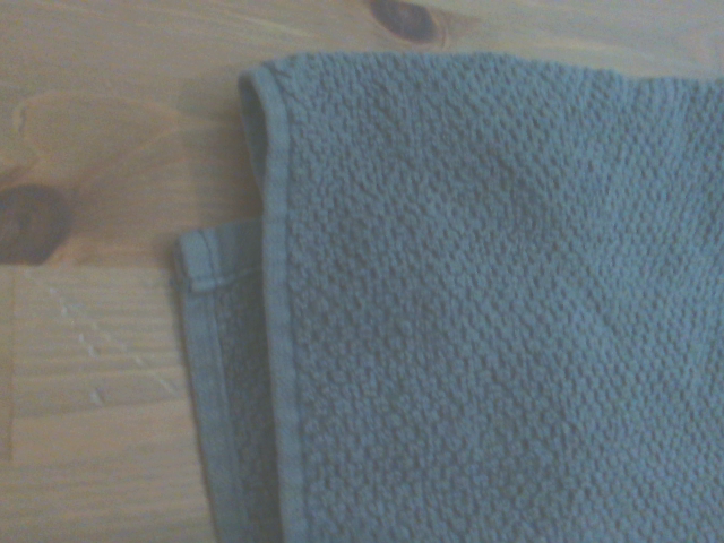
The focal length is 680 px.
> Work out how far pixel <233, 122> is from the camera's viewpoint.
20.4 cm
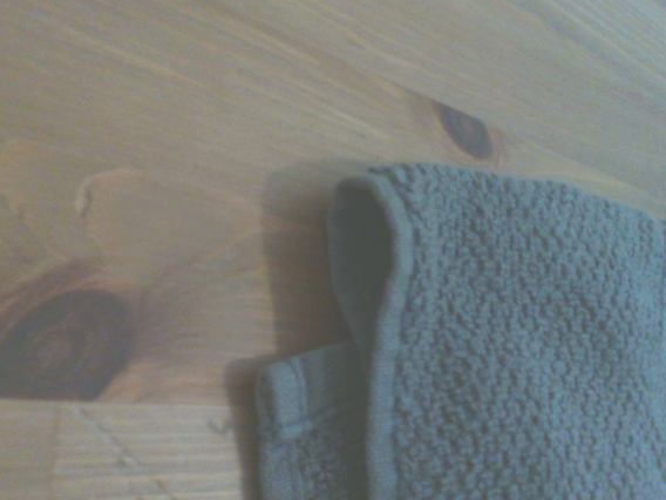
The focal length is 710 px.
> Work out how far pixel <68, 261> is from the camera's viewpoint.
13.3 cm
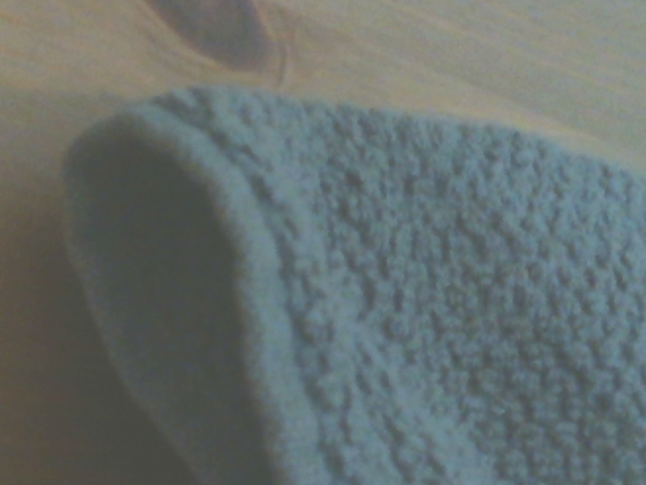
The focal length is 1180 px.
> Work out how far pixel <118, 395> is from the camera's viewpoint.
14.6 cm
